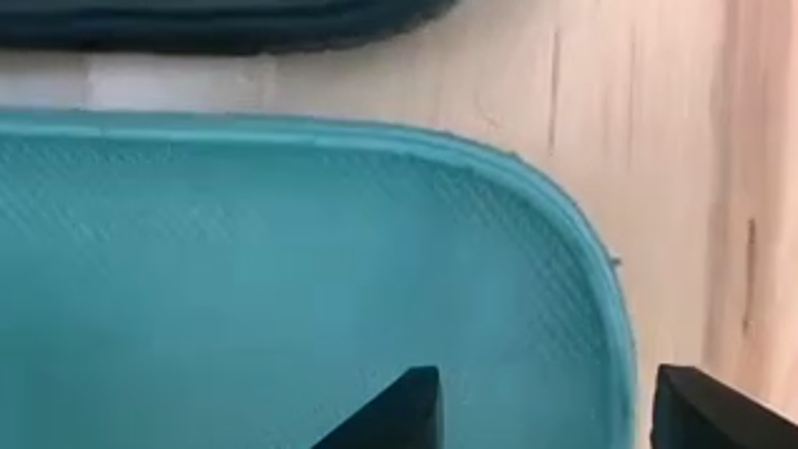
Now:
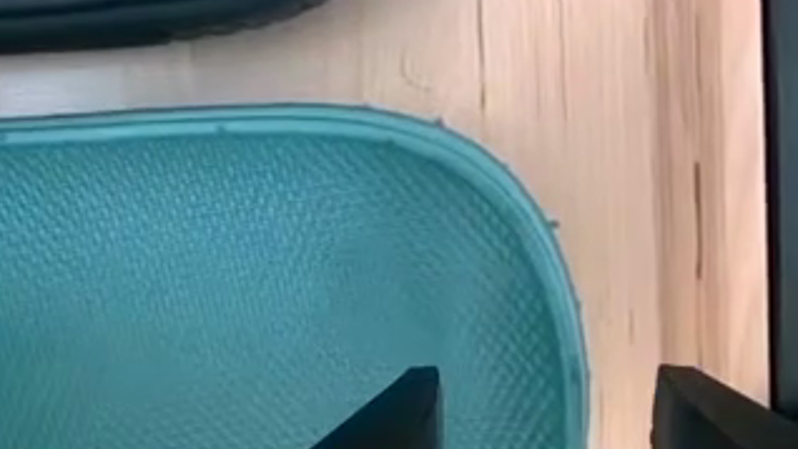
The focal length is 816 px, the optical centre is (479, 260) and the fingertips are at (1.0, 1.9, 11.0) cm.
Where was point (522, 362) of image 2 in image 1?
[572, 395]
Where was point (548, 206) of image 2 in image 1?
[612, 245]
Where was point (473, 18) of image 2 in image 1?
[548, 62]
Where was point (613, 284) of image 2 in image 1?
[662, 329]
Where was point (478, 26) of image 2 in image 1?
[553, 70]
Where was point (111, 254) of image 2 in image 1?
[192, 253]
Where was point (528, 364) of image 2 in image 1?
[577, 398]
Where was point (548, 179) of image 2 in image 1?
[611, 221]
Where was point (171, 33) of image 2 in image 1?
[265, 47]
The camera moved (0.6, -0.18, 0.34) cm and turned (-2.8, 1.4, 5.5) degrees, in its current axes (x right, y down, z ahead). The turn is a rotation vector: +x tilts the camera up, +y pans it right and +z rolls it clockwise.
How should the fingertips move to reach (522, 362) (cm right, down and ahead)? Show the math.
In image 1: (572, 395)
Lens distortion: small
Corrected for the turn = (572, 395) rotated by (2.8, -1.4, -5.5) degrees = (562, 346)
Disparity in x = 562 − 522 = 40 px
Pixels from centre = 562 − 479 = 83 px
Depth = (focal length × move right − pixels from centre × move ahead) ÷ disparity = (816 × 0.6 − 83 × 0.34) ÷ 40 = (489.6 − 28.22) ÷ 40 = 461.38 ÷ 40 = 11.5 cm
Right of the camera = (x − centre x) × depth ÷ focal length = (522 − 479) × 11.5 ÷ 816 = 0.6 cm
Down from the camera = (y − centre y) × depth ÷ focal length = (362 − 260) × 11.5 ÷ 816 = 1.4 cm
Offset = (right, down, depth) − fingertips = (0.6, 1.4, 11.5) − (1.0, 1.9, 11.0) = (-0.4, -0.5, 0.5) cm
Would the fingertips close on that exact spot? maybe
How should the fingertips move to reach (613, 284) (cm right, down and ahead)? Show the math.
In image 1: (662, 329)
Lens distortion: small
Corrected for the turn = (662, 329) rotated by (2.8, -1.4, -5.5) degrees = (645, 272)
Disparity in x = 645 − 613 = 32 px
Pixels from centre = 645 − 479 = 166 px
Depth = (focal length × move right − pixels from centre × move ahead) ÷ disparity = (816 × 0.6 − 166 × 0.34) ÷ 32 = (489.6 − 56.44) ÷ 32 = 433.16 ÷ 32 = 13.5 cm
Right of the camera = (x − centre x) × depth ÷ focal length = (613 − 479) × 13.5 ÷ 816 = 2.2 cm
Down from the camera = (y − centre y) × depth ÷ focal length = (284 − 260) × 13.5 ÷ 816 = 0.4 cm
Offset = (right, down, depth) − fingertips = (2.2, 0.4, 13.5) − (1.0, 1.9, 11.0) = (1.2, -1.5, 2.5) cm
Would the fingertips close on that exact spot? no
